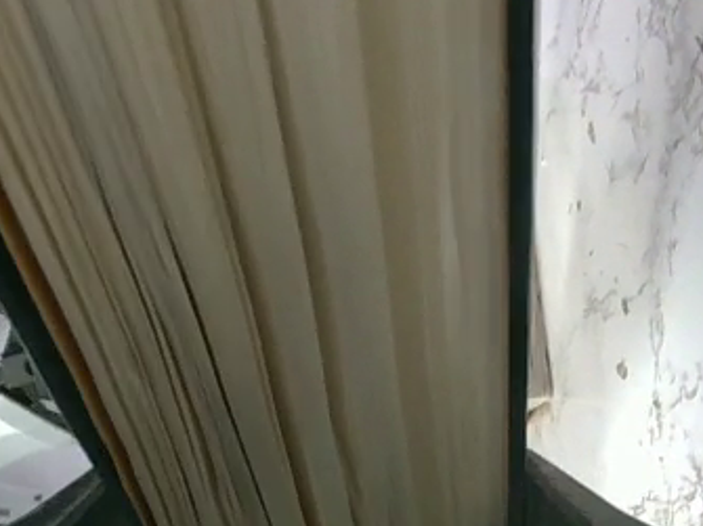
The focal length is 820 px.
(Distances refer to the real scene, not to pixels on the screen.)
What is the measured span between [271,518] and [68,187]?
5.2cm

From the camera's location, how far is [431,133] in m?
0.084

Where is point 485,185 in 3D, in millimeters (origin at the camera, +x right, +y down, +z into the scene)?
(14, -8, 88)

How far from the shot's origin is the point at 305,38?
0.079 meters

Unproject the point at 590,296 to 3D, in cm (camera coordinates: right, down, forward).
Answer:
(10.4, 1.5, 35.9)

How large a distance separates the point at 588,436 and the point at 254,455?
287 mm

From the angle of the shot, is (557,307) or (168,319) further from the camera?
(557,307)

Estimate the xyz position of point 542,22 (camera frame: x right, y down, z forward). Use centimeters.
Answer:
(9.7, -12.2, 43.3)

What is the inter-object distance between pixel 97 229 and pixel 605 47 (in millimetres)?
296

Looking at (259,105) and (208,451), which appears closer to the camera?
(259,105)

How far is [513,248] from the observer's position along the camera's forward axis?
9.4 cm

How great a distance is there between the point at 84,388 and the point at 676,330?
8.84 inches

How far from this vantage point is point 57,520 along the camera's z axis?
0.101m

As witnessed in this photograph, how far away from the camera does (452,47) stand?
80 millimetres

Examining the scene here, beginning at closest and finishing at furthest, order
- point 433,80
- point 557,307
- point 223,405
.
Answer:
1. point 433,80
2. point 223,405
3. point 557,307

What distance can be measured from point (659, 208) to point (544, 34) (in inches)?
6.63

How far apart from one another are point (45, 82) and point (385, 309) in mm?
43

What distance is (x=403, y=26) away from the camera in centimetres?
7.8

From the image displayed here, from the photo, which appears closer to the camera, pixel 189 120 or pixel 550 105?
pixel 189 120

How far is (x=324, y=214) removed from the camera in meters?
0.089

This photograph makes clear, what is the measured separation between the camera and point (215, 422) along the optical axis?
103mm

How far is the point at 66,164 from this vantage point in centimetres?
8.6

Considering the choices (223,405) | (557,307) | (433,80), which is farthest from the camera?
(557,307)
